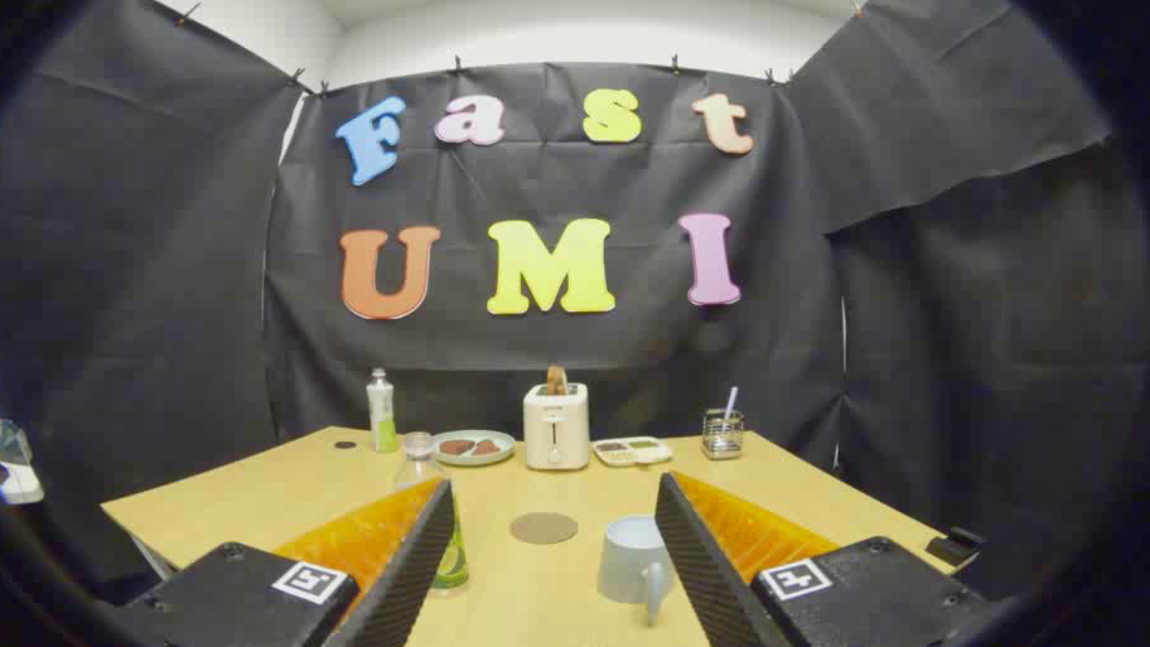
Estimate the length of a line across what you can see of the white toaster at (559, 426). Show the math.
Real size ~ 12.5 cm
Edge pixels: (523, 426), (588, 426)
Size in the image = 588 - 523 = 65 px
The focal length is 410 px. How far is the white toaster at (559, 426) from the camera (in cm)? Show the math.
Depth = focal length * real size / size in the image = 410 * 12.5 / 65 = 78.8 cm
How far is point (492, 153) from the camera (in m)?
1.161
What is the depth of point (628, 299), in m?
1.104
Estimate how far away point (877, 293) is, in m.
0.867
